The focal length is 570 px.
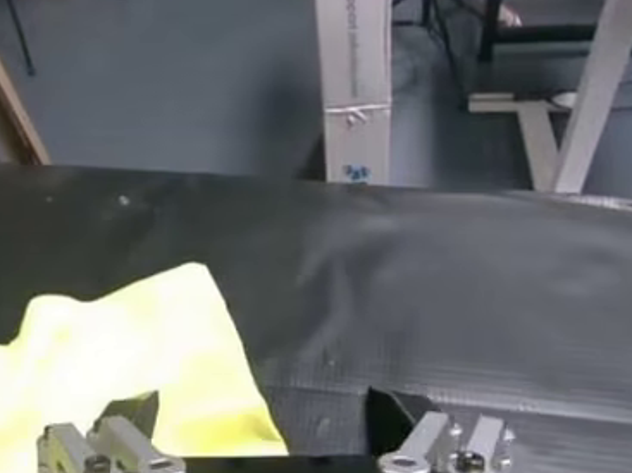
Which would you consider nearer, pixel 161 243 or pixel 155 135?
pixel 161 243

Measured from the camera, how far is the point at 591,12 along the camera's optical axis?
7.355 feet

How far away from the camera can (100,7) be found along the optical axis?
105.90 inches

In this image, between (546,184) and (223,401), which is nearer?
(223,401)

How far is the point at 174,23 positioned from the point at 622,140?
5.872ft

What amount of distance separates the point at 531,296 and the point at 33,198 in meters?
0.280

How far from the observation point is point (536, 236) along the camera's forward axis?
284 millimetres

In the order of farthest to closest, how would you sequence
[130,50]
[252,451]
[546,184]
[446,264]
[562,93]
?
[130,50] → [562,93] → [546,184] → [446,264] → [252,451]

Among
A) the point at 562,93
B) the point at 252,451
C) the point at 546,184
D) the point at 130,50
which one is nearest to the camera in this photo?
the point at 252,451

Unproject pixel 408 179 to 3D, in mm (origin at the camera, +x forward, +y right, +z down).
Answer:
(1546, 236, -146)

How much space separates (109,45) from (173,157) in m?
0.956

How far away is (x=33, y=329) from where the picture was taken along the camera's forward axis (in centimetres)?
22.9

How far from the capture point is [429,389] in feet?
0.748

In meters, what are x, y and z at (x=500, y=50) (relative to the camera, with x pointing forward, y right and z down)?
(1.985, 0.590, -0.603)

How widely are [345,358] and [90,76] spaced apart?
88.68 inches

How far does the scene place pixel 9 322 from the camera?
26.2cm

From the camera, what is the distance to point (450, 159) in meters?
1.593

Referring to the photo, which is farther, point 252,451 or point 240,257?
point 240,257

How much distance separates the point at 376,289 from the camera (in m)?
0.266

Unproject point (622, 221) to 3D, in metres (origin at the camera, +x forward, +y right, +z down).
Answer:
(0.289, 0.143, -0.007)

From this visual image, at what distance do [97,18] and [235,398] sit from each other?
2812 mm

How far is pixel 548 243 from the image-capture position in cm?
28.1

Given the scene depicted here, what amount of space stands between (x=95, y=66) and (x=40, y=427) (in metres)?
2.315
